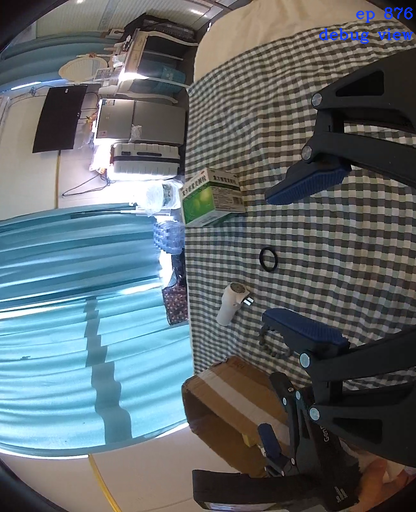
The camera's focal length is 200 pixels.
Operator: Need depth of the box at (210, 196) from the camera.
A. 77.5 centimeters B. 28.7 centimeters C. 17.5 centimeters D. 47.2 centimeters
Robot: B
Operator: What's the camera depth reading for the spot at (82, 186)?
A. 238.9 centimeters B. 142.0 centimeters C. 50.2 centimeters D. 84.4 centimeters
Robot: B
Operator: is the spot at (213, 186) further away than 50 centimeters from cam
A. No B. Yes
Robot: A
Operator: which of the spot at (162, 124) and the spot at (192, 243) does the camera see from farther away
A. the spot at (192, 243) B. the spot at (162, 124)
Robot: B
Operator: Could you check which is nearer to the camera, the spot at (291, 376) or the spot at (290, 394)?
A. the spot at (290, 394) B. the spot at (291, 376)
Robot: A
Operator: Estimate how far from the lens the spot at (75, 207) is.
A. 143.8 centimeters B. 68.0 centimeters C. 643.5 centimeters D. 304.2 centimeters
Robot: A
